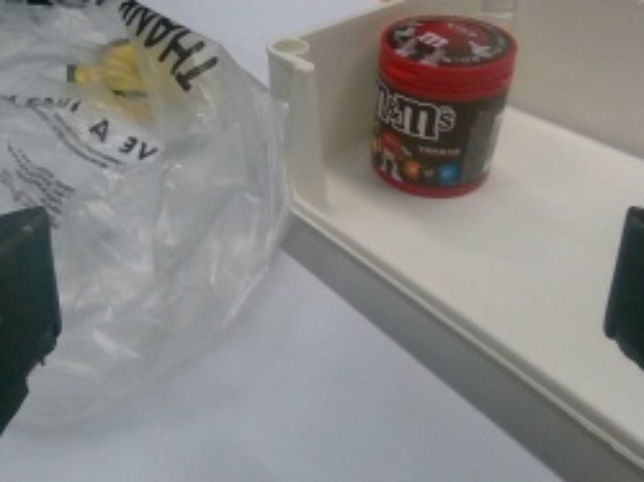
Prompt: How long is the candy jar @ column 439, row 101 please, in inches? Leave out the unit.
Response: 3.5

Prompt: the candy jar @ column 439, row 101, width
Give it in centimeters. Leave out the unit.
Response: 5.8

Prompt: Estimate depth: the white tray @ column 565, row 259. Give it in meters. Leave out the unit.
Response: 0.254

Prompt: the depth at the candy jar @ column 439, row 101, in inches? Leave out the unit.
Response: 10.0

